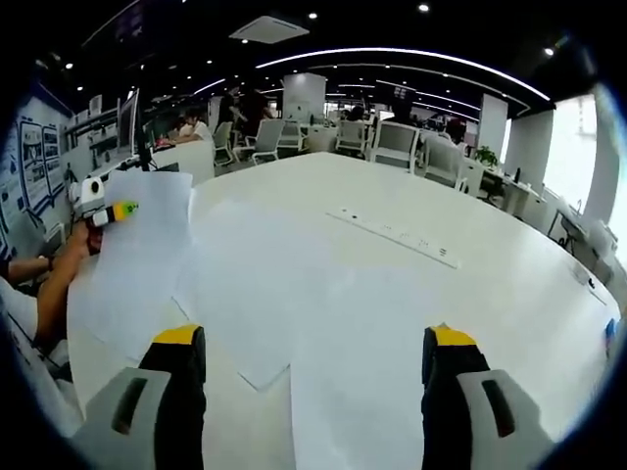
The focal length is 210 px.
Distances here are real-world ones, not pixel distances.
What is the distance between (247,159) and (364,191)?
2136 millimetres

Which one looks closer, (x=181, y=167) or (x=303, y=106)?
(x=181, y=167)

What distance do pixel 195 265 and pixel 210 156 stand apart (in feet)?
6.808

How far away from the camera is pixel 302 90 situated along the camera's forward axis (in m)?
4.693

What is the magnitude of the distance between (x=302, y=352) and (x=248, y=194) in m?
0.437

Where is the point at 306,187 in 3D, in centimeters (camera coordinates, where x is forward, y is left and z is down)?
(57.6, 2.2, -14.3)

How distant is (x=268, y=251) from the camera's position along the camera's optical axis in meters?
0.325

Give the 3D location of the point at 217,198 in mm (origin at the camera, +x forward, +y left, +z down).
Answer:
(500, 254, -105)

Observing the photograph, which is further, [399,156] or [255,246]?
[399,156]

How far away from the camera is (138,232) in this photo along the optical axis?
234 millimetres

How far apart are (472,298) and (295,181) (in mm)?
551

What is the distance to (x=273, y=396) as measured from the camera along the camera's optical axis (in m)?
0.144

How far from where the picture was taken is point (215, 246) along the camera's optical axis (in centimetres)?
32.7

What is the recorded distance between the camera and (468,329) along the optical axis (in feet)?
0.644

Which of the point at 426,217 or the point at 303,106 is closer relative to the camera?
the point at 426,217

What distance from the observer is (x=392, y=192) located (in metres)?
0.590

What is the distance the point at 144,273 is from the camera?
245 millimetres

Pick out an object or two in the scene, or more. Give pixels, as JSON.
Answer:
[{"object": "lifted sheet", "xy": [142, 259]}]
